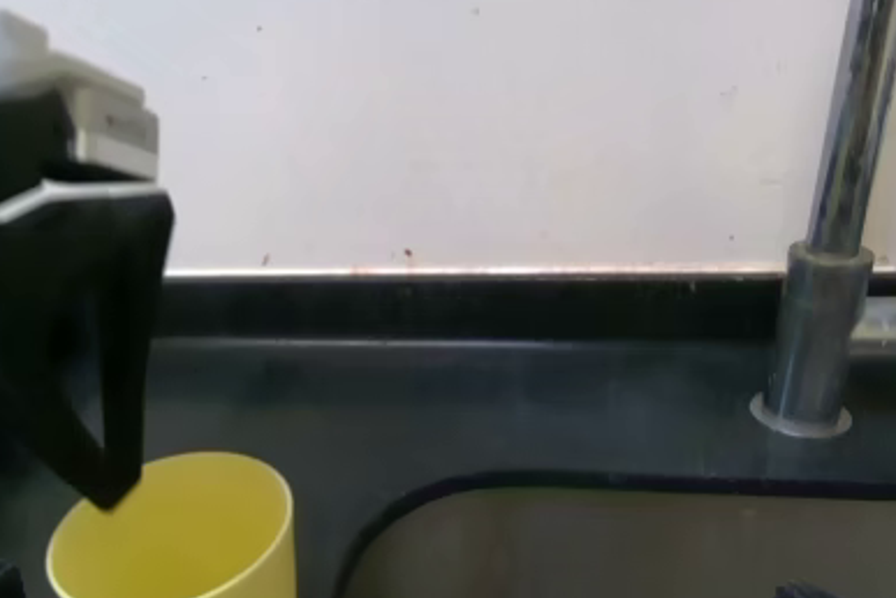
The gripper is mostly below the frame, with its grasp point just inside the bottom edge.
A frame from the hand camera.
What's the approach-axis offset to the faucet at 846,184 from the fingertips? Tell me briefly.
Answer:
26.2cm or so.
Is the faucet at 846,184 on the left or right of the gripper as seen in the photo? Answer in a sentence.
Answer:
I'm going with right.
